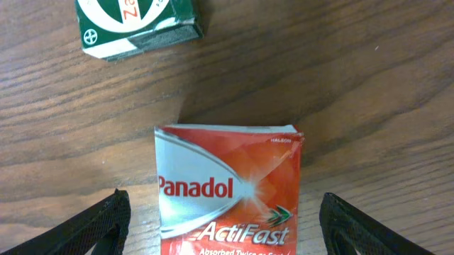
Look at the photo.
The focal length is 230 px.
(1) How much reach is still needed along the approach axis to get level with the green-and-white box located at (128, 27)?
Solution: 56 millimetres
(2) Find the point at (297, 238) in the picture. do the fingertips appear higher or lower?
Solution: higher
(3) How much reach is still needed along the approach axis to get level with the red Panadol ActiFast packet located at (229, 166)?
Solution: 15 millimetres
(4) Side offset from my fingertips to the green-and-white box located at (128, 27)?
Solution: left by 50 millimetres
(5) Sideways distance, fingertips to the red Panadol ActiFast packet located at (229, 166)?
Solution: right by 2 millimetres
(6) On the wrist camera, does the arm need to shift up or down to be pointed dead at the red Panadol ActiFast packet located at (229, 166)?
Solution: up
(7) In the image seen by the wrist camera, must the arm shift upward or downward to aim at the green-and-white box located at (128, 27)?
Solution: up
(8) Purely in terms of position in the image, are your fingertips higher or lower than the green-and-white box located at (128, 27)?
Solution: lower
